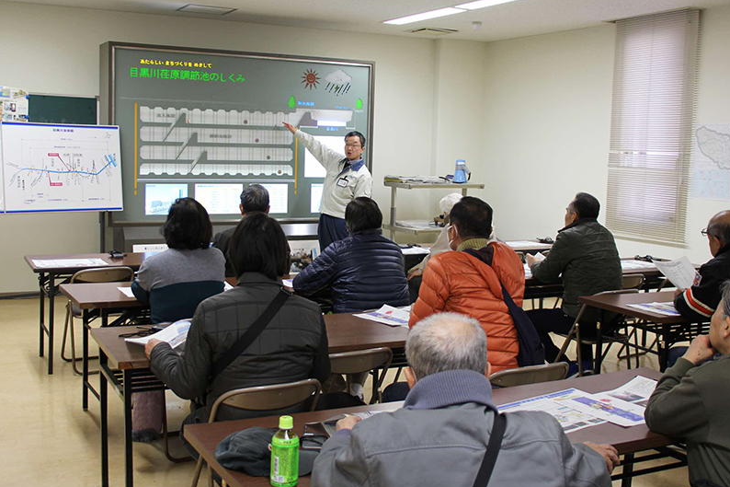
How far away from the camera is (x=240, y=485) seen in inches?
70.3

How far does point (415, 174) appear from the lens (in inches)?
342

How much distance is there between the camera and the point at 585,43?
7.50m

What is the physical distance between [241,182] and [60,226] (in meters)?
1.76

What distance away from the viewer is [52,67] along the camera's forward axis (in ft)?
22.4

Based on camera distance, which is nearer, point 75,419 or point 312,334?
point 312,334

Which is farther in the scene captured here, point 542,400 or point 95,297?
point 95,297

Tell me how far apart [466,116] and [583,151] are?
164 centimetres

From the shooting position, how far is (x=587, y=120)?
296 inches

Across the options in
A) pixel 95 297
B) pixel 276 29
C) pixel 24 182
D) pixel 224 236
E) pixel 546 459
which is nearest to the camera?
pixel 546 459

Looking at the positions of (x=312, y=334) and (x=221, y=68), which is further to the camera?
(x=221, y=68)

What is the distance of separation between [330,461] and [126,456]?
5.08ft

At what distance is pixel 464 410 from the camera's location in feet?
4.89

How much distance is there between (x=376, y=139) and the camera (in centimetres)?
838

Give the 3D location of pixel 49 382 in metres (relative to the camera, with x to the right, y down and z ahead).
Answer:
(-1.96, 0.86, 4.66)

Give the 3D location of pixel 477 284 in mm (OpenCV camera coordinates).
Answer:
(456, 167, 3056)

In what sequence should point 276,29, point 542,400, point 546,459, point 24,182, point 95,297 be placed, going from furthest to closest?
point 276,29, point 24,182, point 95,297, point 542,400, point 546,459

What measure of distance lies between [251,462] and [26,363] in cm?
376

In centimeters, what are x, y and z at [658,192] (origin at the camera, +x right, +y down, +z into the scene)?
(265, -46, 681)

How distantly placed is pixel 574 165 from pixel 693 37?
174 cm

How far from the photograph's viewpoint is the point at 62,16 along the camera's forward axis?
6831 mm

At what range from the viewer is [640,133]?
695 cm

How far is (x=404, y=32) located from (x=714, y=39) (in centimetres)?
312
